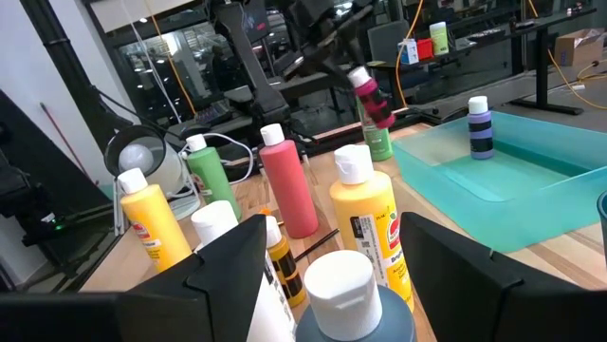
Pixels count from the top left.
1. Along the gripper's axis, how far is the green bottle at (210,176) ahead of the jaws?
37.7 centimeters
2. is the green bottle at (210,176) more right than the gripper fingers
no
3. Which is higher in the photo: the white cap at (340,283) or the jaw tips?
the jaw tips
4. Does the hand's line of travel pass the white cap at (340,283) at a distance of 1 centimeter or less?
no
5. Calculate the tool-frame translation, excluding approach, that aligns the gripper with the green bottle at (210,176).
left: 17.7 centimeters, then down: 13.1 centimeters
